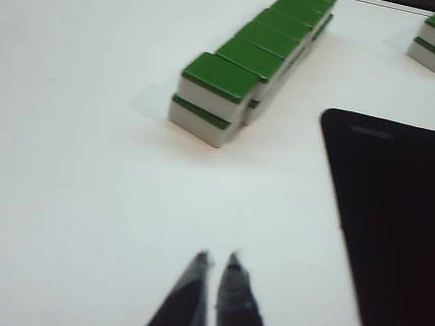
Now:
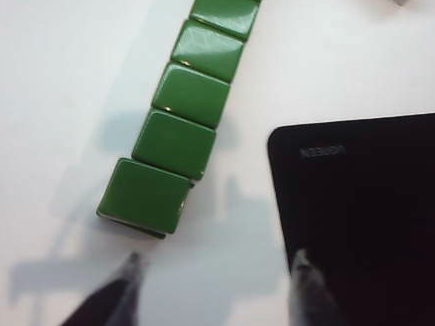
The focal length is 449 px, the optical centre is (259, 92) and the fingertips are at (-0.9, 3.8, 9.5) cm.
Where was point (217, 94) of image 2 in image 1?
[287, 43]
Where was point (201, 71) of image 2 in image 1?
[276, 29]
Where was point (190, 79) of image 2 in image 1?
[267, 30]
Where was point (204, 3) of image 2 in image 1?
[281, 4]
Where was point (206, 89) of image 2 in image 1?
[278, 38]
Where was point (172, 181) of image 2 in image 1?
[245, 73]
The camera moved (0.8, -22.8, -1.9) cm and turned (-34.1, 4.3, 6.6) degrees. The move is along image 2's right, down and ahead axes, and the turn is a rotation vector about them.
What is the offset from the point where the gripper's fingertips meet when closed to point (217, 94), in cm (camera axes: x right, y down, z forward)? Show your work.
In image 1: (287, 43)
Lens distortion: small
Corrected for the turn = (287, 43) rotated by (34.1, -4.3, -6.6) degrees = (229, -290)
Parallax in y = -290 − 94 = -384 px
Pixels from centre = -290 − 92 = -382 px
Depth = (focal length × move down − pixels from centre × move ahead) ÷ parallax = (449 × (-22.8) − (-382) × (-1.9)) ÷ (-384) = (-10237.2 − 725.8) ÷ (-384) = -10963 ÷ (-384) = 28.5 cm
Right of the camera = (x − centre x) × depth ÷ focal length = (217 − 259) × 28.5 ÷ 449 = -2.7 cm
Down from the camera = (y − centre y) × depth ÷ focal length = (94 − 92) × 28.5 ÷ 449 = 0.1 cm
From the fingertips = (right, down, depth) − fingertips = (-2.7, 0.1, 28.5) − (-0.9, 3.8, 9.5) = (-1.8, -3.7, 19.0) cm
Between the fingers? no
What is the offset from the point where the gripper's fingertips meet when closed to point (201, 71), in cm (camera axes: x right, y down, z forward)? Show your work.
In image 1: (276, 29)
Lens distortion: small
Corrected for the turn = (276, 29) rotated by (34.1, -4.3, -6.6) degrees = (212, -313)
Parallax in y = -313 − 71 = -384 px
Pixels from centre = -313 − 92 = -405 px
Depth = (focal length × move down − pixels from centre × move ahead) ÷ parallax = (449 × (-22.8) − (-405) × (-1.9)) ÷ (-384) = (-10237.2 − 769.5) ÷ (-384) = -11006.7 ÷ (-384) = 28.7 cm
Right of the camera = (x − centre x) × depth ÷ focal length = (201 − 259) × 28.7 ÷ 449 = -3.7 cm
Down from the camera = (y − centre y) × depth ÷ focal length = (71 − 92) × 28.7 ÷ 449 = -1.3 cm
From the fingertips = (right, down, depth) − fingertips = (-3.7, -1.3, 28.7) − (-0.9, 3.8, 9.5) = (-2.8, -5.1, 19.2) cm
Between the fingers? no
